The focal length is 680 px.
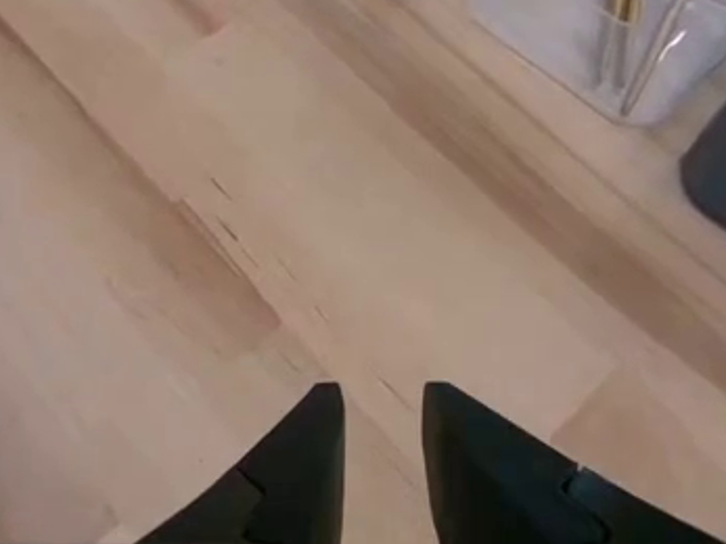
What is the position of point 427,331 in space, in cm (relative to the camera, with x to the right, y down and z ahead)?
(2.6, 2.5, 27.9)

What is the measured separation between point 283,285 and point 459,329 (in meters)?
0.07

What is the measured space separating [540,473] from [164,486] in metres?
0.20

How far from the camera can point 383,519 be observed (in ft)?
0.80

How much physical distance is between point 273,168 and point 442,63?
10.7 centimetres

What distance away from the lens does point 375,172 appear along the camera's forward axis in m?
0.31

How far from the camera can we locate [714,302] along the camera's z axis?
0.997 feet

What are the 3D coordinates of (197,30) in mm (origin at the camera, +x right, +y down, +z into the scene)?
(-82, -119, 333)

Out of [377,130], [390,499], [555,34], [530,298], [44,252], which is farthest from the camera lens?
[555,34]

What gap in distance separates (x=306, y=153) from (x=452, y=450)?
233 mm

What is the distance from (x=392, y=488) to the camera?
24.9cm

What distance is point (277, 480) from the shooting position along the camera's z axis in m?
0.07

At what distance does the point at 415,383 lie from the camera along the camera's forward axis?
0.879ft

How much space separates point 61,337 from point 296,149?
5.10 inches

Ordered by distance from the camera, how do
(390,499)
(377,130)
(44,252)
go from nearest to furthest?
1. (390,499)
2. (44,252)
3. (377,130)

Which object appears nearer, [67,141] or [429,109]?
[67,141]

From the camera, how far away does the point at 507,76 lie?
34.7 centimetres

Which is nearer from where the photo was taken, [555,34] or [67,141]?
[67,141]

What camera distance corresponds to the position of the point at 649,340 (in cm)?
29.1

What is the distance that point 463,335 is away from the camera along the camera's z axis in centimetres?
28.0

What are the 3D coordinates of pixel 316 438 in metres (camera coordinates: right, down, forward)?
(-0.006, 0.020, 0.082)

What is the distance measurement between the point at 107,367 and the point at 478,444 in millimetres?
203

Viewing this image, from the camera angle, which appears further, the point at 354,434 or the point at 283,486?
the point at 354,434
